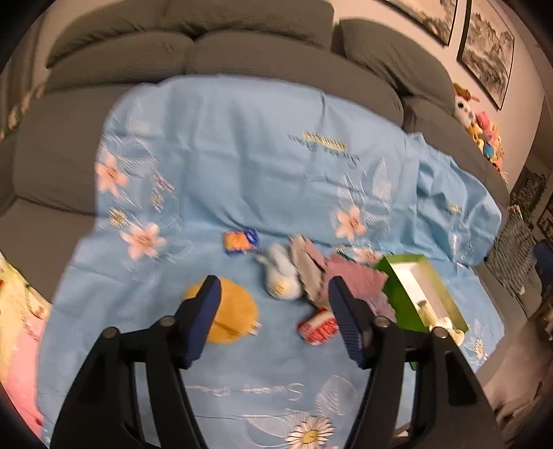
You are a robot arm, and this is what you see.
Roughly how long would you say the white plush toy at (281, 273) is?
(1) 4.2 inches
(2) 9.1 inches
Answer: (1) 4.2 inches
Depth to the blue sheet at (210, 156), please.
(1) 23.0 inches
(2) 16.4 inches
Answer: (2) 16.4 inches
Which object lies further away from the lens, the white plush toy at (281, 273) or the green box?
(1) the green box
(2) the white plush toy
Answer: (1) the green box
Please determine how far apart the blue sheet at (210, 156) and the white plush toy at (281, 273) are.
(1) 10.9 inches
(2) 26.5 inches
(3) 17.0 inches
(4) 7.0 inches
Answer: (1) 10.9 inches
